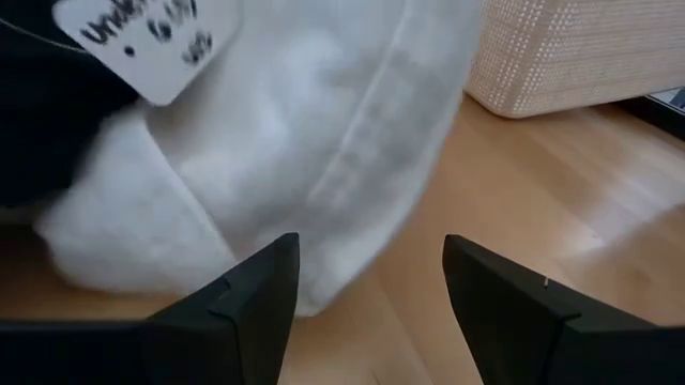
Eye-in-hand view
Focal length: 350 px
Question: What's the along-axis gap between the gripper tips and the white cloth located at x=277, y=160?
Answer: 12 mm

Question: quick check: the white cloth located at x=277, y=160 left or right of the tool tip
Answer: left

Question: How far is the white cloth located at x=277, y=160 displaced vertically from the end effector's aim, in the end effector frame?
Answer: 26 mm up

